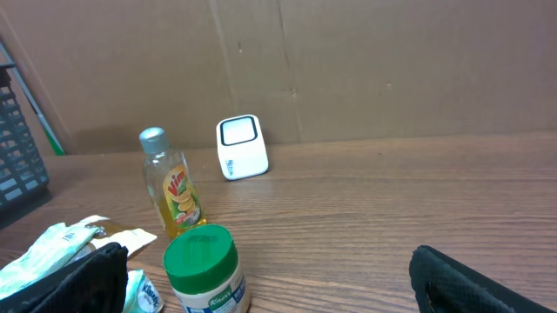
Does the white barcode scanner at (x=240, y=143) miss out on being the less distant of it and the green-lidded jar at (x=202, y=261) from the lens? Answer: Yes.
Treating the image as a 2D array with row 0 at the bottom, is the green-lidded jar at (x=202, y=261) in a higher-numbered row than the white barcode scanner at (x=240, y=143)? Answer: No.
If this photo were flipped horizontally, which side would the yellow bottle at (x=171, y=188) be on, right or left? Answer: Right.
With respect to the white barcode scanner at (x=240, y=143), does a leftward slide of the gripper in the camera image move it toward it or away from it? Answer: Toward it.
